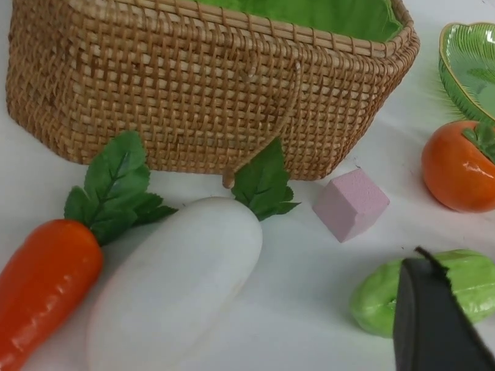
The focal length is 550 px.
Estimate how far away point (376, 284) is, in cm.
33.6
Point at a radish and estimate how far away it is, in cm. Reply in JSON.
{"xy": [172, 287], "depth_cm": 27.2}
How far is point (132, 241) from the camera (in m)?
0.328
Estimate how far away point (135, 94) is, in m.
0.327
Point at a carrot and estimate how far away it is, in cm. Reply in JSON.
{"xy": [47, 278], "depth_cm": 26.1}
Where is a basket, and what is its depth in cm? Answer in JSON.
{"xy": [218, 79], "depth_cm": 33.2}
